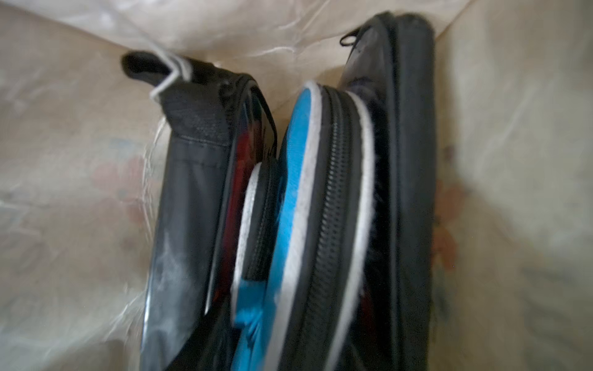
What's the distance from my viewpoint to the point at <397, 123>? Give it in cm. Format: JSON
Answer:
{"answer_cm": 6.8}
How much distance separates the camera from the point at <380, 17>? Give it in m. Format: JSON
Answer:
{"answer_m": 0.077}
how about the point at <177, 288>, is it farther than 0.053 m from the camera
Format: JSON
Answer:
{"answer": true}
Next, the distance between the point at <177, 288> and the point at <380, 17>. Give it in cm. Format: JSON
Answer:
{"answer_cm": 12.0}
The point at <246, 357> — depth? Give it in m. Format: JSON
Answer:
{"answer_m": 0.062}
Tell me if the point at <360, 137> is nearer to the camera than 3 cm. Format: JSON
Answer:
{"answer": false}
